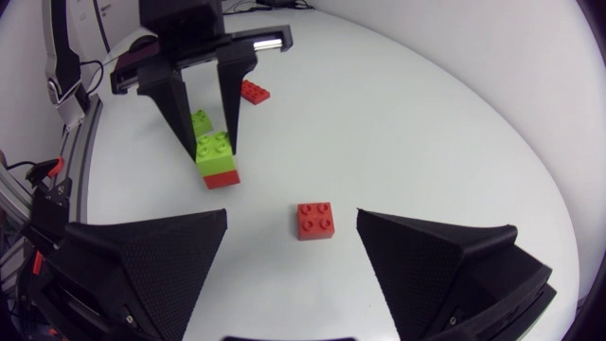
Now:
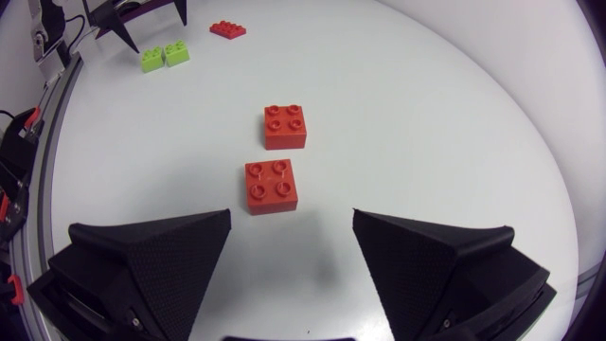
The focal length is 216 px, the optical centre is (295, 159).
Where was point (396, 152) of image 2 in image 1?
hidden
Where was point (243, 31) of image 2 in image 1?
[267, 95]
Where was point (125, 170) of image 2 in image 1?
hidden
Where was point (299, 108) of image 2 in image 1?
[328, 206]
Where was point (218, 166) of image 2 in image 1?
[258, 255]
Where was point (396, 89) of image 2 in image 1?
[413, 163]
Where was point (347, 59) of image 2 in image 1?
[369, 130]
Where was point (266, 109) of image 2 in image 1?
[299, 206]
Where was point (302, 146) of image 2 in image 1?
[330, 237]
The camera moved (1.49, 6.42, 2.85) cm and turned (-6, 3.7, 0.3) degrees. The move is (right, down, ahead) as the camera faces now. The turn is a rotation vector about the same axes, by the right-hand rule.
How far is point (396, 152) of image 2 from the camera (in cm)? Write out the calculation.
Match in image 1: hidden, so can't triangulate
Estimated depth ≈ 18.4 cm
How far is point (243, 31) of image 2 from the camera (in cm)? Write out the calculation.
Match in image 1: (267, 95)
Lens distortion: too large to triangulate
Estimated depth ≈ 28.9 cm
